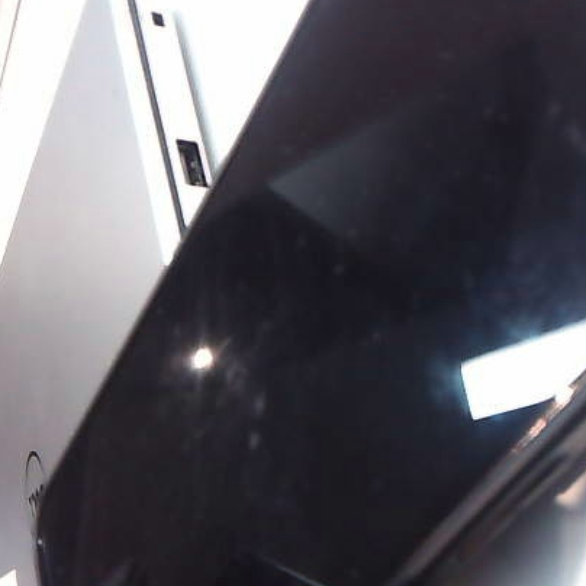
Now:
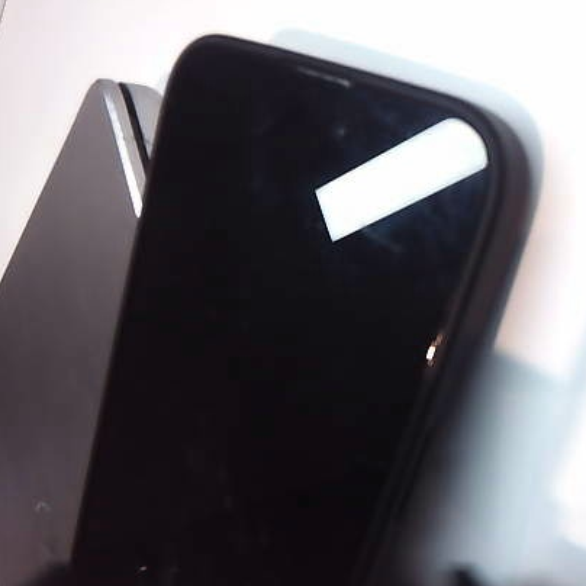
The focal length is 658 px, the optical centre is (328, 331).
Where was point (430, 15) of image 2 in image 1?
out of view
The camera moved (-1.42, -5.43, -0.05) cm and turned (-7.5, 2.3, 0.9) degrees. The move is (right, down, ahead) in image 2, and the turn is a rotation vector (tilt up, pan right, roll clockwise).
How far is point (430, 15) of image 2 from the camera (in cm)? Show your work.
Match in image 1: out of view, so can't triangulate
Estimated depth ≈ 10.9 cm
